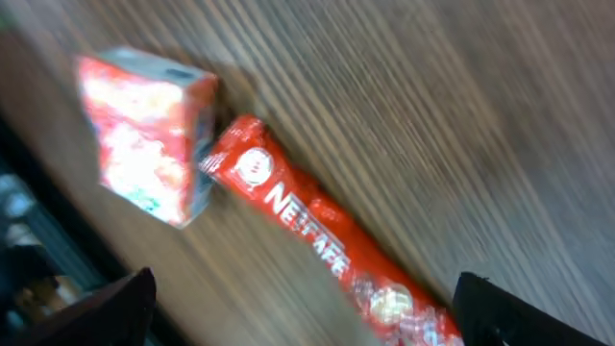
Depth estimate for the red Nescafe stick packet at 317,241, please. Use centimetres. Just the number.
13.6

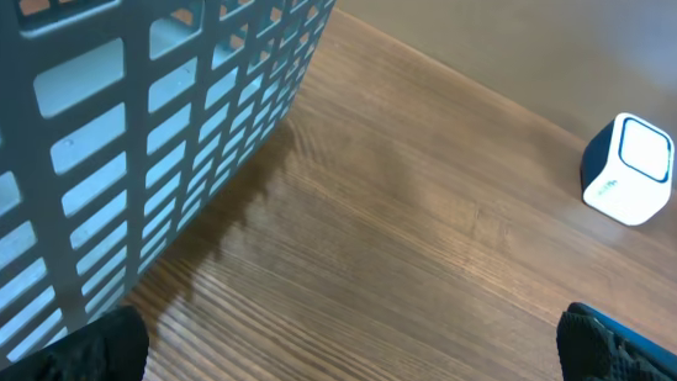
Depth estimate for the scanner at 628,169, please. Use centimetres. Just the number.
47.6

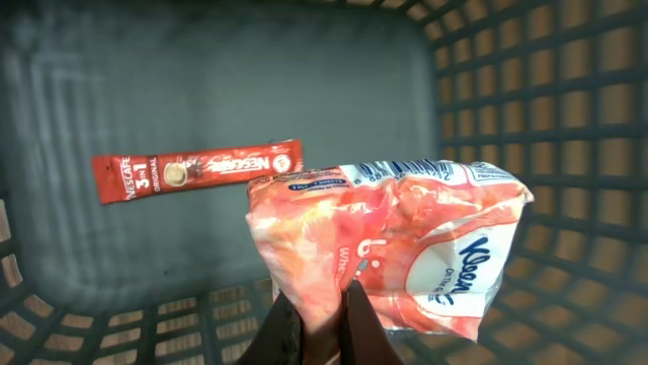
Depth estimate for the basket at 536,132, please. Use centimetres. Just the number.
26.0

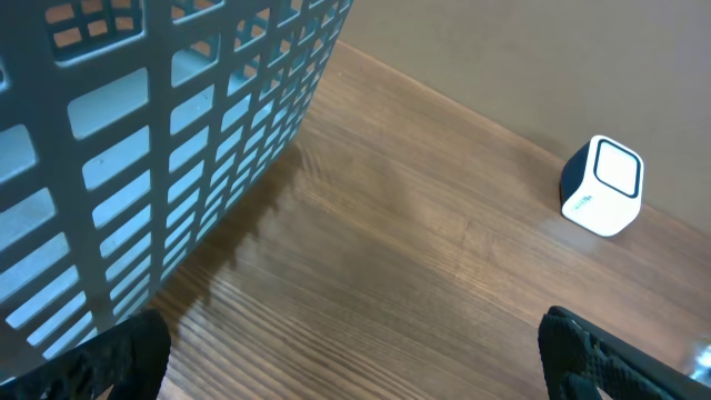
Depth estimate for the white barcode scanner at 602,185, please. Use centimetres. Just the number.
49.2

